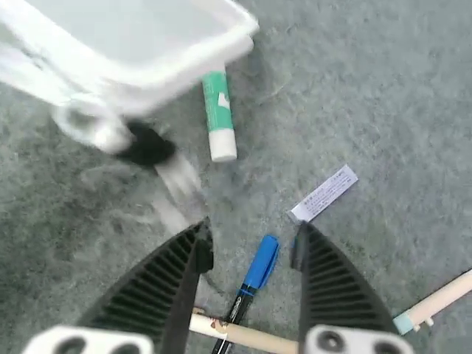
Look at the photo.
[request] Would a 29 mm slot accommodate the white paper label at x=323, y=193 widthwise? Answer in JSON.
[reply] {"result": true}
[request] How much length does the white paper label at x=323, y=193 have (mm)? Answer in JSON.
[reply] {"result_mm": 65}
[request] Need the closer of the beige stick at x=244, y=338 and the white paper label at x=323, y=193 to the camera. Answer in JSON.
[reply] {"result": "beige stick"}
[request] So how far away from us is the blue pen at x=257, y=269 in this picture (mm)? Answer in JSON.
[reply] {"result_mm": 242}
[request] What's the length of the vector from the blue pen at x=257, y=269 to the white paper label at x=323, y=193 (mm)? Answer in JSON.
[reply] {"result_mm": 80}
